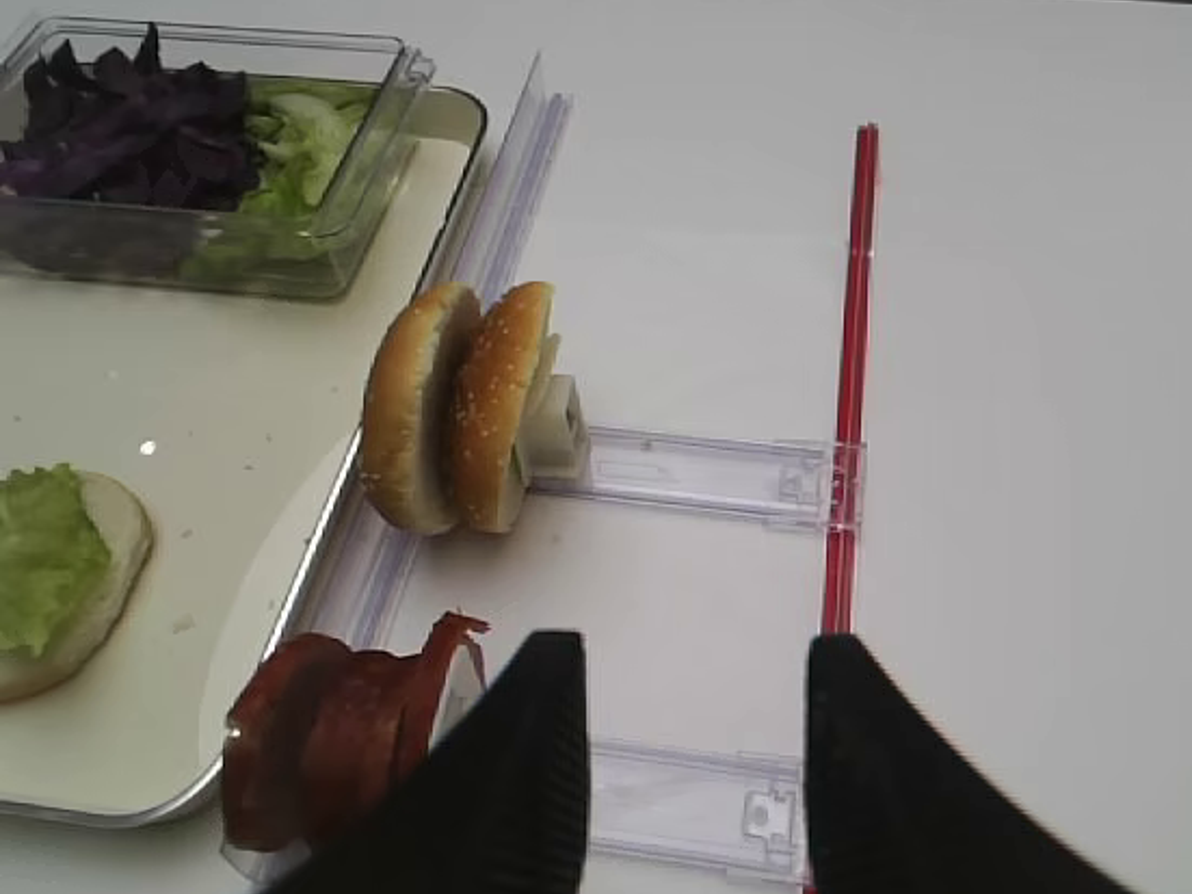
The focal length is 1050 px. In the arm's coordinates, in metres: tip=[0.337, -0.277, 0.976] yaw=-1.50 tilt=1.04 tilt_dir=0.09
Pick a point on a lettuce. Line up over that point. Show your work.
Lettuce: at (55, 557)
Where the gripper would land: below the picture
Gap right in the picture ≈ -0.224 m
Gap up in the picture ≈ 0.140 m
Picture right, in the arm's axes = (cos(yaw), sin(yaw)) = (cos(-1.50), sin(-1.50)) = (0.071, -0.997)
Picture up, in the arm's axes = (-sin(yaw), cos(yaw)) = (0.997, 0.071)
Move = gap right × picture right + gap up × picture up = -0.224 × (0.071, -0.997) + 0.140 × (0.997, 0.071) = (0.124, 0.233) m
Target = tip + move = (0.337, -0.277) + (0.124, 0.233) = (0.461, -0.044) m
Distance to move = √(0.124² + 0.233²) = 0.264 m
Lined up to begin with (within 0.02 m)? 0.264 ≥ 0.02, so no
